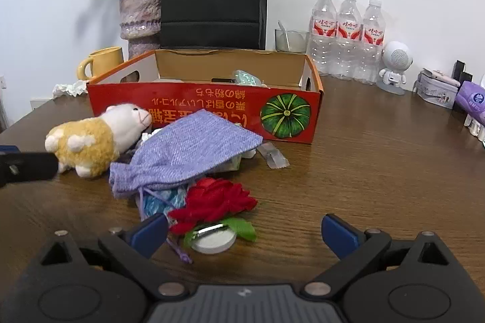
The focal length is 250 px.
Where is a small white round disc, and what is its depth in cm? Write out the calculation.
Pixel: (216, 242)
Edge pixels: (211, 233), (218, 253)
Size in the image = √((218 − 211)² + (253 − 233)²) = 21 px
True size ≈ 1.6 cm
Depth = focal length × true size ÷ size in the image = 250 × 1.6 ÷ 21 = 19.0 cm
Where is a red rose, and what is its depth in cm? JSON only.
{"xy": [210, 200], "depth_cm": 16.5}
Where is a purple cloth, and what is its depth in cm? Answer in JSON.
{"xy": [199, 141], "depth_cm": 23.4}
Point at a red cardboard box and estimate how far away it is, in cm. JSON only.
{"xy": [283, 111], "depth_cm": 28.7}
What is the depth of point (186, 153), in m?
0.22
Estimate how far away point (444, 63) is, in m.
0.51
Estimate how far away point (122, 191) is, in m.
0.18
